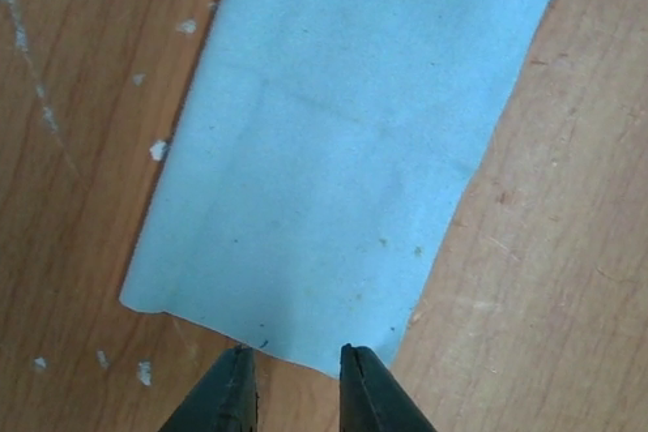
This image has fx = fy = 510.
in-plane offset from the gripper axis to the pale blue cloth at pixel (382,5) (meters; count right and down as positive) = [0.02, -0.06]
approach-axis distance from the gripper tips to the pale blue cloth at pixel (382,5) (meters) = 0.06
